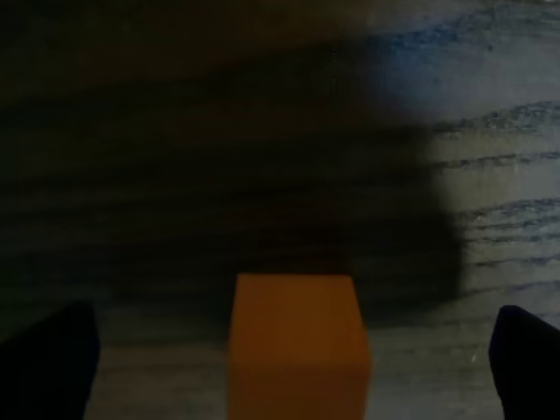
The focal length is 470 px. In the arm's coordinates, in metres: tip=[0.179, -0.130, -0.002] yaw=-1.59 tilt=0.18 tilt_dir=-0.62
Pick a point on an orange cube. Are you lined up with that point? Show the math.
Orange cube: pixel (297, 342)
Spot straight below the gripper: (289, 333)
Error right in the image ≈ 0.001 m
Error up in the image ≈ 0.005 m
Image right, in the arm's axes = (cos(yaw), sin(yaw)) = (cos(-1.59), sin(-1.59)) = (-0.019, -1.000)
Image up, in the arm's axes = (-sin(yaw), cos(yaw)) = (1.000, -0.019)
Move = error right × image right + error up × image up = 0.001 × (-0.019, -1.000) + 0.005 × (1.000, -0.019) = (0.005, -0.001) m
Goal = tip + move = (0.179, -0.130) + (0.005, -0.001) = (0.184, -0.131) m
Length of the move = √(0.005² + (-0.001)²) = 0.005 m
Lined up (within 0.02 m)? 0.005 < 0.02, so yes
